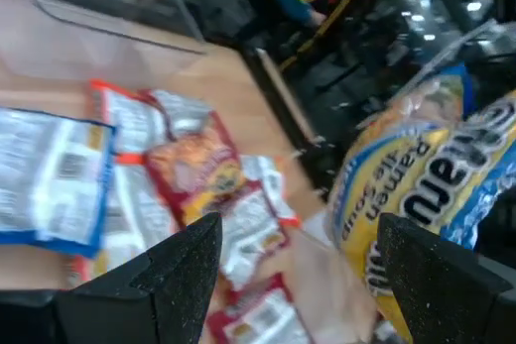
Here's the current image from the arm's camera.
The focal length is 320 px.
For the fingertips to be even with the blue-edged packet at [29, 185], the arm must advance 13 centimetres.
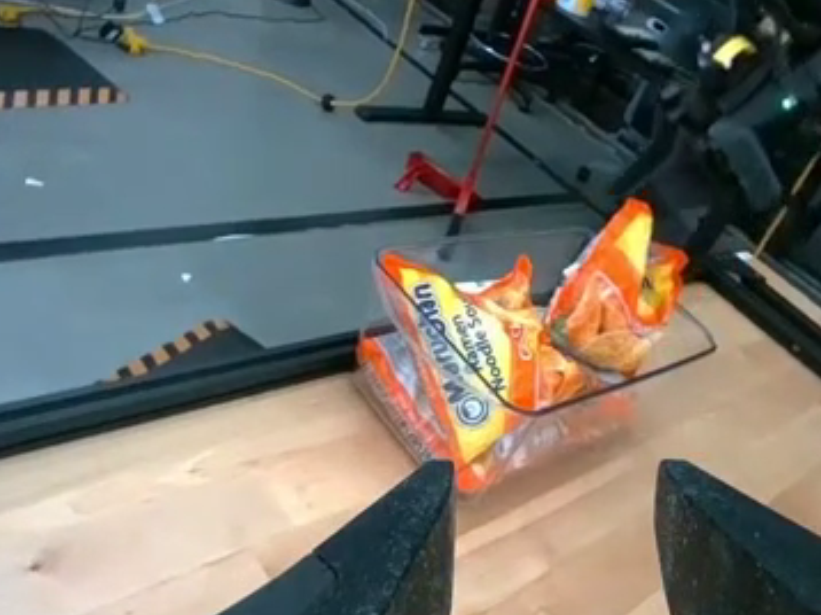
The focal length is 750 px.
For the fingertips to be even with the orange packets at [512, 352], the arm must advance 34 centimetres.
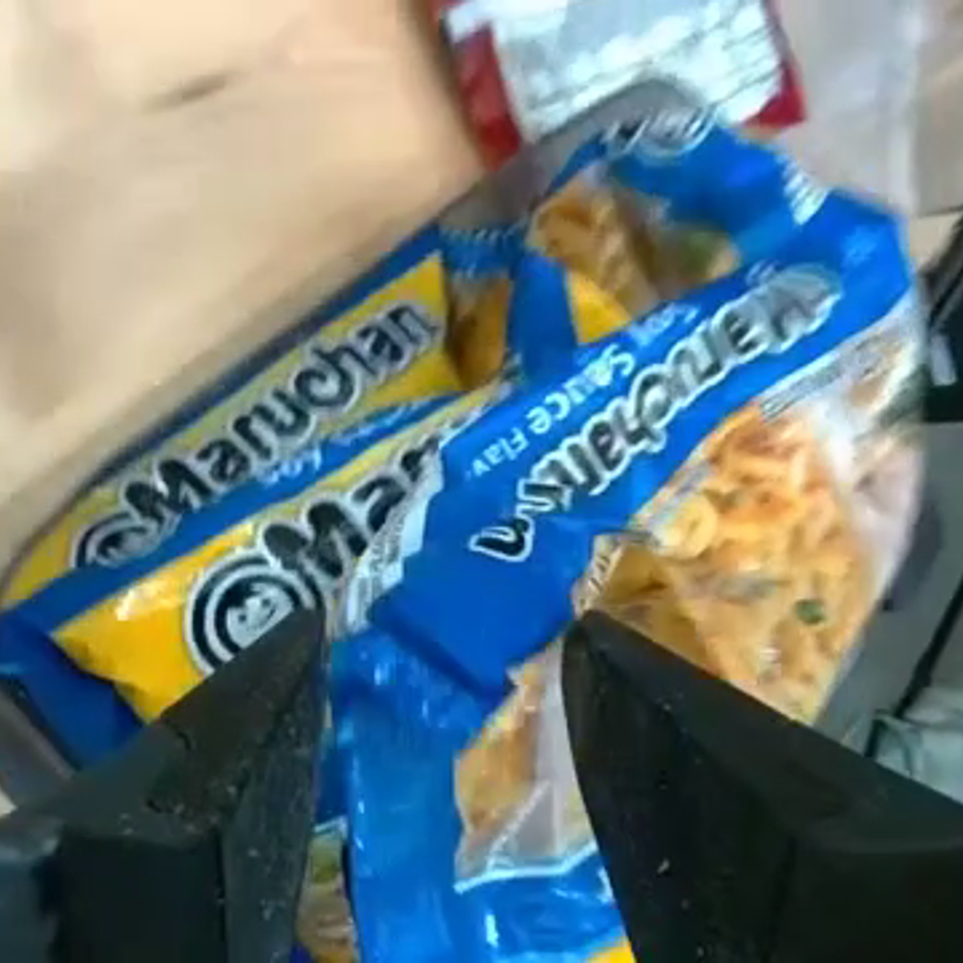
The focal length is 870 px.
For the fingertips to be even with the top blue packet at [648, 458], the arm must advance 3 centimetres.
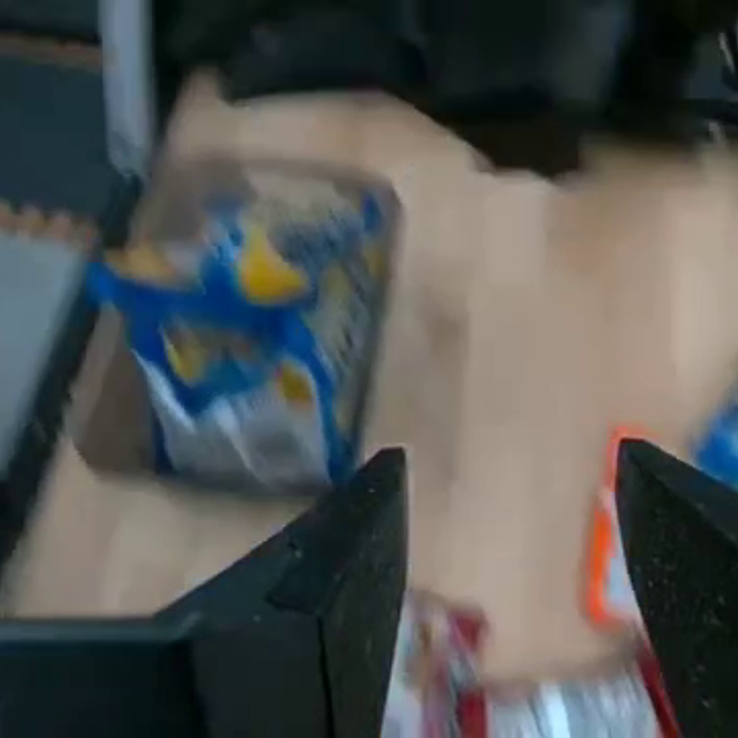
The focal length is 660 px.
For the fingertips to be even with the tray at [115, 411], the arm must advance 28 centimetres.
